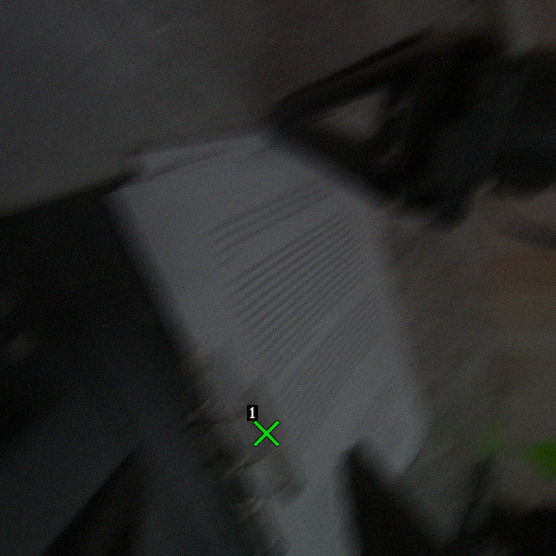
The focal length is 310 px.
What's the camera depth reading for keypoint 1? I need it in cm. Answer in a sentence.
Keypoint 1 appears at a camera distance of 16.3 cm.

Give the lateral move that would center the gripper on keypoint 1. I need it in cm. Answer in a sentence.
Taken left-right from the claw, keypoint 1 is located 1.3 cm to the right.

